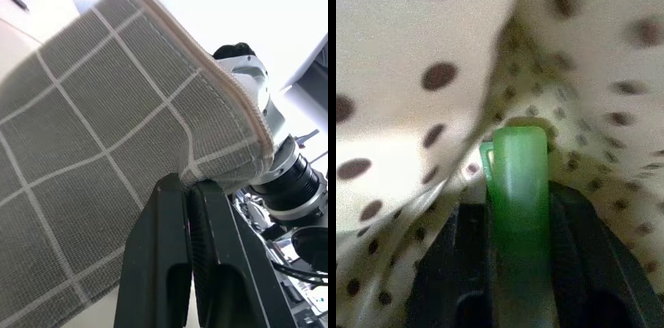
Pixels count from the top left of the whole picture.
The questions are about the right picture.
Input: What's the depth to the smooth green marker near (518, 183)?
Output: The camera sees the smooth green marker near (518, 183) at a depth of 8.7 centimetres.
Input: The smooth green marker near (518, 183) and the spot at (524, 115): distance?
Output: The 3D distance between the smooth green marker near (518, 183) and the spot at (524, 115) comes to 2.6 centimetres.
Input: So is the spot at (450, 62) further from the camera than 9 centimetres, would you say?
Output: No
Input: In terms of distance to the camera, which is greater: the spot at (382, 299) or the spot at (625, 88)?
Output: Between the spot at (382, 299) and the spot at (625, 88), the greater distance from the camera belongs to the spot at (382, 299).
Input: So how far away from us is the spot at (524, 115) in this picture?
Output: The spot at (524, 115) lies at roughly 10.1 centimetres from the camera.
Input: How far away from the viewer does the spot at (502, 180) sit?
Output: From the lens, the spot at (502, 180) is about 8.7 centimetres away.
